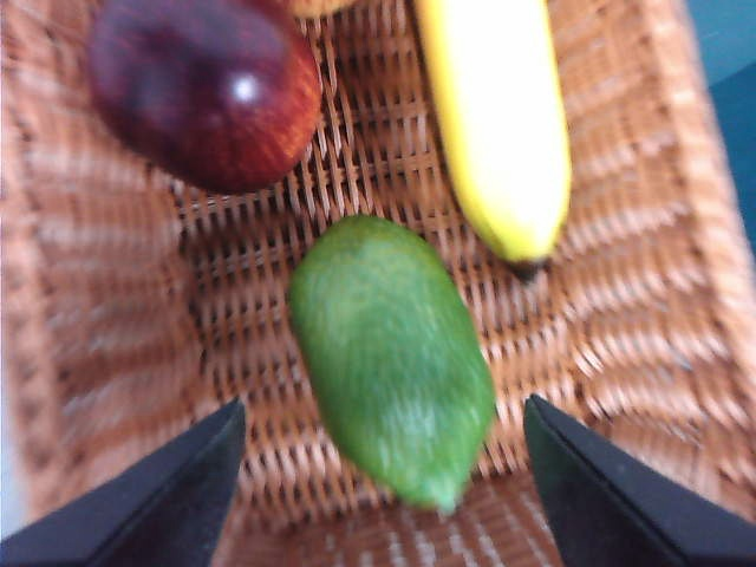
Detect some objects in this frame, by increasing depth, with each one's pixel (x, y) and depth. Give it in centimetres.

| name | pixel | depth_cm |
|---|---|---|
| green avocado | [402, 384] | 13.8 |
| dark red apple | [225, 96] | 14.1 |
| yellow banana | [491, 65] | 16.7 |
| brown wicker basket | [139, 300] | 17.1 |

